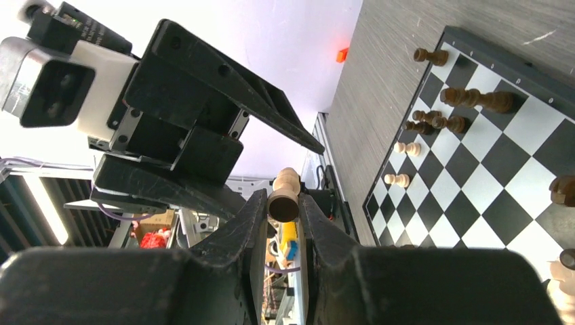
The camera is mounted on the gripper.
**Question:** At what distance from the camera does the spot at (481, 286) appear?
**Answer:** about 3.2 cm

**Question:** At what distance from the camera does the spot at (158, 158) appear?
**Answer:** about 22.0 cm

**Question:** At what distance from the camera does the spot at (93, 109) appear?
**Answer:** about 18.3 cm

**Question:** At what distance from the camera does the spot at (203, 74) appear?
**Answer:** about 18.3 cm

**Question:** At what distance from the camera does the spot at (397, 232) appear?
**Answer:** about 37.1 cm

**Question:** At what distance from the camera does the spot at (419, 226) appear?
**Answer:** about 32.7 cm

